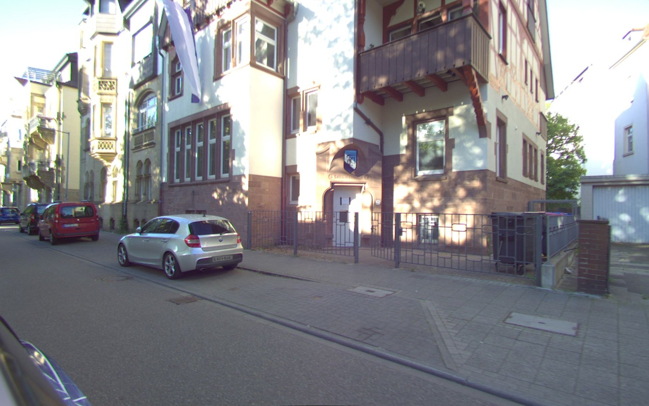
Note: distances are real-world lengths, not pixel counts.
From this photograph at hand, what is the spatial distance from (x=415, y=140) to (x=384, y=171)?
1.50 metres

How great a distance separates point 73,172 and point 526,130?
111 ft

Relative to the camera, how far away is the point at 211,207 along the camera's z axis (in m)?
13.1

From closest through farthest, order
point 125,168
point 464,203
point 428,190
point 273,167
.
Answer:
point 464,203, point 428,190, point 273,167, point 125,168

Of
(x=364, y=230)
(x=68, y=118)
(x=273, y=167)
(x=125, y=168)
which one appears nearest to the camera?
(x=364, y=230)

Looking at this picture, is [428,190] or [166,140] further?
[166,140]

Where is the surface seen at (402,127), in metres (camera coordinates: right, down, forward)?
(2.87, -2.51, 11.69)

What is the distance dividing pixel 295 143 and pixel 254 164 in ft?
5.72

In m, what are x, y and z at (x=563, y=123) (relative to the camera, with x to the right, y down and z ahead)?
(19.95, -6.24, 27.59)

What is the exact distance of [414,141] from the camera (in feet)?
37.8

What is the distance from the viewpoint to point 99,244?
1457cm

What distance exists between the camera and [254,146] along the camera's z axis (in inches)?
469

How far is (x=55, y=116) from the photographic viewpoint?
1140 inches

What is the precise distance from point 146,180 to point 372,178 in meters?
12.5

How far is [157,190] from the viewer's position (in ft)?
53.4

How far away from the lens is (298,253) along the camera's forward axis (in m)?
10.4

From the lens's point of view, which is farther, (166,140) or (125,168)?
(125,168)

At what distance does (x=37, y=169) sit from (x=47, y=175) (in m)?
3.60

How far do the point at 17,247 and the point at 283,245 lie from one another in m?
11.2

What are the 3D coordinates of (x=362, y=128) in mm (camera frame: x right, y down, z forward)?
(1453, -2407, 11357)

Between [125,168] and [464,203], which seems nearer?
[464,203]

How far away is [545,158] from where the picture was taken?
18458 millimetres

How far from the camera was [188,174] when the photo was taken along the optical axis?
15.5m
